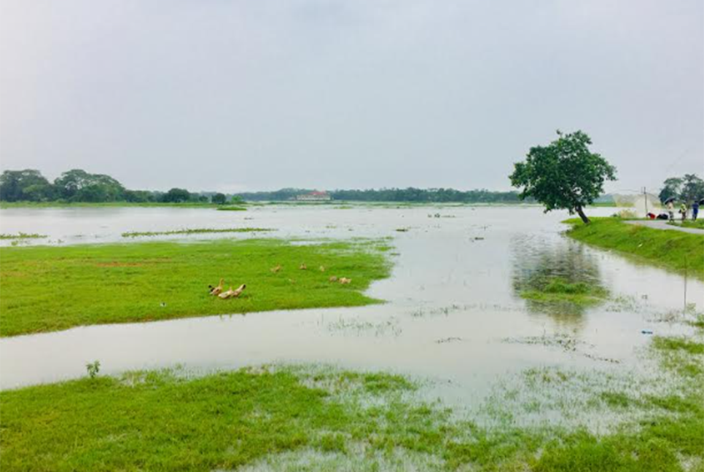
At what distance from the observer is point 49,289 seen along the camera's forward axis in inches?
792

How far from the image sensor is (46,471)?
690 cm

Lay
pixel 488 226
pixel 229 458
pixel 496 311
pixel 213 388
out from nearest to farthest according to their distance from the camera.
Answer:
pixel 229 458, pixel 213 388, pixel 496 311, pixel 488 226

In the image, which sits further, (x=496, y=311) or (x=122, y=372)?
(x=496, y=311)

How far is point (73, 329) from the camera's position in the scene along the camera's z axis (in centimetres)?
1498

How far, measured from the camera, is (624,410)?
8938 millimetres

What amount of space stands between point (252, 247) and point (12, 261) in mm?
15106

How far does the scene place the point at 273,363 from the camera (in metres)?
11.9

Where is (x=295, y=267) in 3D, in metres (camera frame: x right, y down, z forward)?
(-3.08, 1.73, 27.12)

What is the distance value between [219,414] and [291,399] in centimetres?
139

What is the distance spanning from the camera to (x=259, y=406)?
361 inches

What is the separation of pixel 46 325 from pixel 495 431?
13552 mm

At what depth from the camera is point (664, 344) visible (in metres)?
13.0

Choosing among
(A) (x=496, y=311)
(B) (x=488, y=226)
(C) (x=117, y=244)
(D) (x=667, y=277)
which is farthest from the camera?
(B) (x=488, y=226)

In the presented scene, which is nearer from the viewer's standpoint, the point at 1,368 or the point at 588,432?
the point at 588,432

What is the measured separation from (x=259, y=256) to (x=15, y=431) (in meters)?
24.5

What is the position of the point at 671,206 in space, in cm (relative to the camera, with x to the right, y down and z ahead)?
(3212, -297, 4997)

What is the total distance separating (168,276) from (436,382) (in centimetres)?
1709

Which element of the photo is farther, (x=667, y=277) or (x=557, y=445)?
(x=667, y=277)

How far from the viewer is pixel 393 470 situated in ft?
23.2

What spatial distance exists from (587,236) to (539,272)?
79.1 ft

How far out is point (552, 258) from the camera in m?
32.6

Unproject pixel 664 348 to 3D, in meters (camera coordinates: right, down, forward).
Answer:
(7.94, 2.86, 12.64)
